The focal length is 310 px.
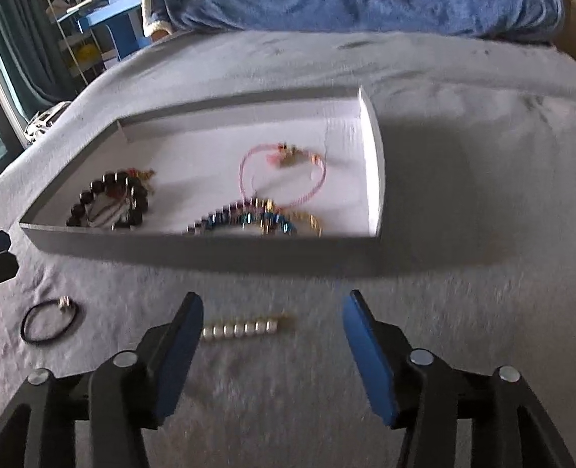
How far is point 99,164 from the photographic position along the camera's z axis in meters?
0.301

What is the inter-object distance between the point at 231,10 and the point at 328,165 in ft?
2.928

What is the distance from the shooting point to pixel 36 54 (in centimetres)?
121.7

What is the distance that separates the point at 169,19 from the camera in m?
0.816

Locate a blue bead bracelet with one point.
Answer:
[253, 217]

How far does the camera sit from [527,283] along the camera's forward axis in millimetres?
141

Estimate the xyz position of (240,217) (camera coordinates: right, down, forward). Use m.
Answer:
(-0.032, -0.011, 0.208)

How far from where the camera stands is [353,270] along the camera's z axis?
0.160m

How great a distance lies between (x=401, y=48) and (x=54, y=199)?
24.30 inches

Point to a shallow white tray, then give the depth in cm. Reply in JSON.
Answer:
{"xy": [377, 174], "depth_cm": 17.4}

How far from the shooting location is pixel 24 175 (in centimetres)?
35.0

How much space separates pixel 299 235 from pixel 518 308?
13.0 cm

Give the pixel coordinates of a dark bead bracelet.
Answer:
(107, 205)

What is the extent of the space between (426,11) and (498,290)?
0.858 metres

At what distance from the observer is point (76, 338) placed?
0.157 meters

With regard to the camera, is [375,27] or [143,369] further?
[375,27]

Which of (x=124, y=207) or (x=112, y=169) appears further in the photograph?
(x=112, y=169)

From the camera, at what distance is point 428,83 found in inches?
14.14

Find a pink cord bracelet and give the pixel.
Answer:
(274, 174)

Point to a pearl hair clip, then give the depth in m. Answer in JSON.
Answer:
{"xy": [246, 325], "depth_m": 0.157}

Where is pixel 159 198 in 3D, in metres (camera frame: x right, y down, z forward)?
(-0.109, -0.030, 0.247)

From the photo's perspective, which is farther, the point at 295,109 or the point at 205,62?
the point at 205,62
